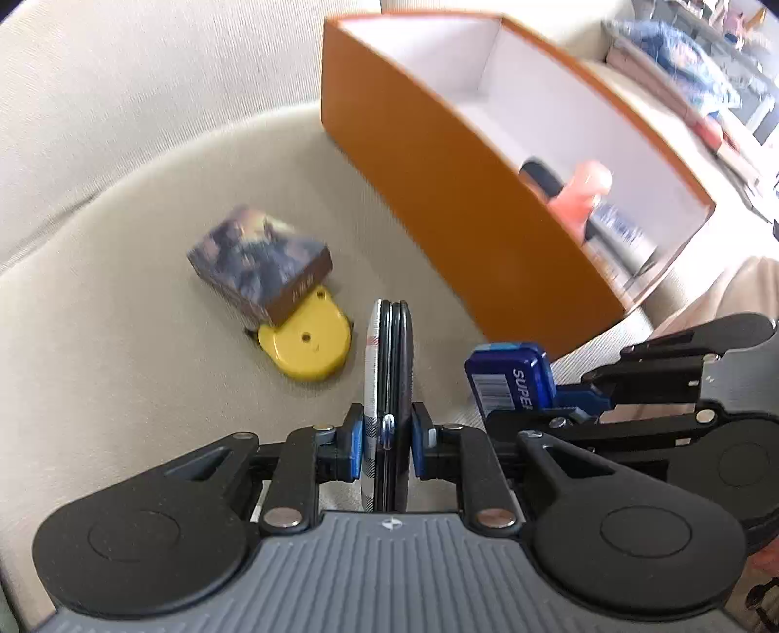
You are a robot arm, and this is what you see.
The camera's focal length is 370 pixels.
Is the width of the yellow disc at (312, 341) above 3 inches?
Nope.
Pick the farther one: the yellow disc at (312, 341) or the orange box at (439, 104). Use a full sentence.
Between the yellow disc at (312, 341) and the orange box at (439, 104), the more distant from the lens is the yellow disc.
